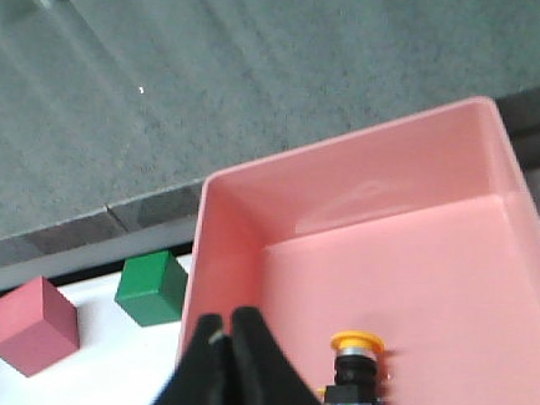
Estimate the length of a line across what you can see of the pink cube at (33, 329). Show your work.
True size ≈ 7.9 cm
Opposite edges: (12, 292), (52, 362)
Size in the image = √((52 - 12)² + (362 - 292)²) = 81 px
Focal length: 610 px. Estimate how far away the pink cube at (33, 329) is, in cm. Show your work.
Distance = focal length × true size / size in the image = 610 × 7.9 / 81 = 59.5 cm
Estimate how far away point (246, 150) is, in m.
0.538
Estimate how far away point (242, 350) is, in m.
0.096
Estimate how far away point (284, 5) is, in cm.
70.1
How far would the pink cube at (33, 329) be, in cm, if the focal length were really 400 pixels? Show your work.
Distance = focal length × true size / size in the image = 400 × 7.9 / 81 = 39.0 cm
